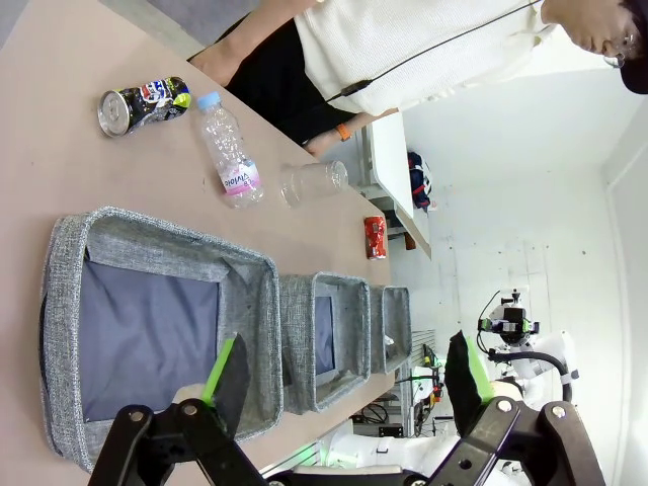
[INFO] closer to viewer the surface at 143,301 vs the surface at 250,91: surface at 143,301
[INFO] the surface at 413,346 distance to camera (inches): 85.7
[INFO] the surface at 472,356 distance to camera (inches): 4.7
[INFO] depth order the surface at 351,209 vs the surface at 263,72 - farther: surface at 351,209
[INFO] distance camera to the surface at 545,415 (inches): 3.4
[INFO] distance between the surface at 351,209 and the surface at 545,415 (inches): 36.1
